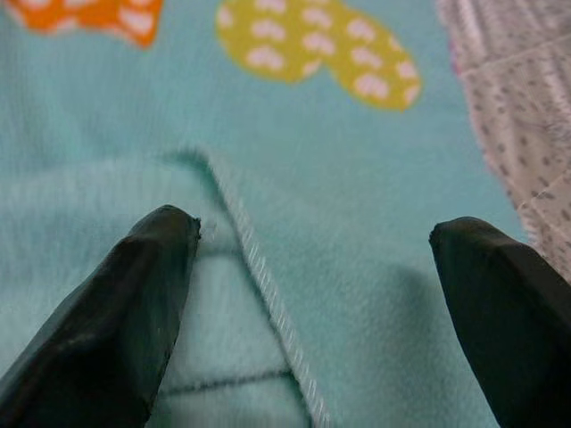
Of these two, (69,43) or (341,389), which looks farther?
(69,43)

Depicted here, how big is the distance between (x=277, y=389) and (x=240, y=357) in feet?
0.044

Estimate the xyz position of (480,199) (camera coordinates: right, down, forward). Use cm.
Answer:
(9.6, -0.6, 18.0)

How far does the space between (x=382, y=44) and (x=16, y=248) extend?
23.0cm

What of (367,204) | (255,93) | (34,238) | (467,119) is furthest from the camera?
(467,119)

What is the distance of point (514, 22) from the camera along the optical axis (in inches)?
13.58

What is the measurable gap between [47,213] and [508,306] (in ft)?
0.369

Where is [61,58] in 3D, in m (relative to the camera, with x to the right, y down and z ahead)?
(-0.096, -0.065, 0.153)

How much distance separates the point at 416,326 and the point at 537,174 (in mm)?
166

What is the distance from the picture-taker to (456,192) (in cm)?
17.8

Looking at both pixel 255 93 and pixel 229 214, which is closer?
pixel 229 214

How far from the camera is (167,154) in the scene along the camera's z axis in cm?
12.2

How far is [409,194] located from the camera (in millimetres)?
165

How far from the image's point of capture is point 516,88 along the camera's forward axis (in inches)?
10.85

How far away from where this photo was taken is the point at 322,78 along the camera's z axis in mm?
199

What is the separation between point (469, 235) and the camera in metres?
0.085

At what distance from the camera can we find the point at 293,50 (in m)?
0.206

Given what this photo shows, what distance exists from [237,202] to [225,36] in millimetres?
122

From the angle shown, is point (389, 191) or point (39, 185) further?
point (389, 191)

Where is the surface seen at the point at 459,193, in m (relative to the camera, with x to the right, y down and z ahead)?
(0.084, -0.009, 0.177)

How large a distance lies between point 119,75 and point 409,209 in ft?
0.455

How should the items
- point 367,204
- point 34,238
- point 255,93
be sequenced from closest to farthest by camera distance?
point 34,238 < point 367,204 < point 255,93

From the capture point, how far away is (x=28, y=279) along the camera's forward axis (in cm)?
9.1
